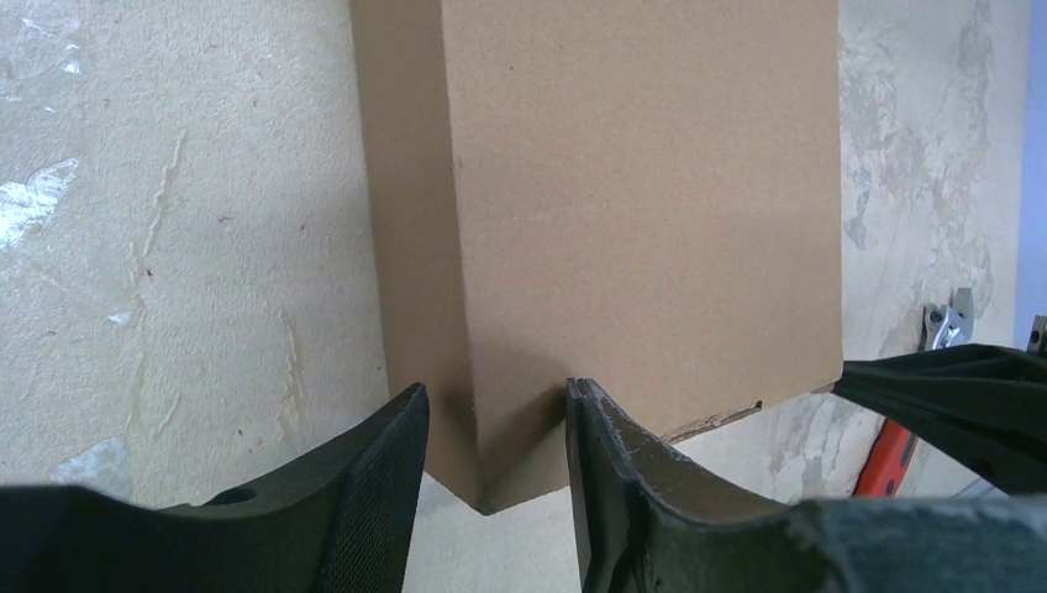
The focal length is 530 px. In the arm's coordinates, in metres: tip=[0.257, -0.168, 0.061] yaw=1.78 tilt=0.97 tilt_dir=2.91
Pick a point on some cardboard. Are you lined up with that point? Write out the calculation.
Cardboard: pixel (601, 136)
Where the gripper would land if lowered straight down: (503, 388)
Offset right in the picture ~ 0.029 m
Offset up in the picture ~ 0.074 m
Picture right, in the arm's axes = (cos(yaw), sin(yaw)) = (cos(1.78), sin(1.78)) = (-0.208, 0.978)
Picture up, in the arm's axes = (-sin(yaw), cos(yaw)) = (-0.978, -0.208)
Move = offset right * picture right + offset up * picture up = 0.029 * (-0.208, 0.978) + 0.074 * (-0.978, -0.208) = (-0.078, 0.013) m
New position = tip + move = (0.257, -0.168) + (-0.078, 0.013) = (0.179, -0.155) m
Distance to move = sqrt((-0.078)**2 + 0.013**2) = 0.079 m
Lined up (within 0.02 m)? 0.079 >= 0.02, so no
